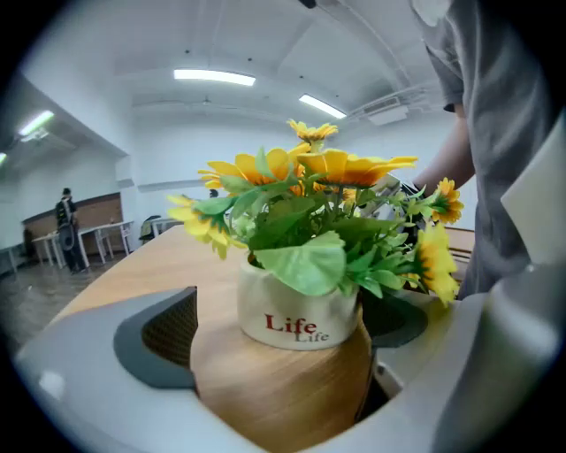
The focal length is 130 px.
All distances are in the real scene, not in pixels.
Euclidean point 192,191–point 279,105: 3.03 m
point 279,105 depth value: 2.76 m
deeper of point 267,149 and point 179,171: Point 267,149
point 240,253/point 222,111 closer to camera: Point 240,253
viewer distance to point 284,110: 2.93 m
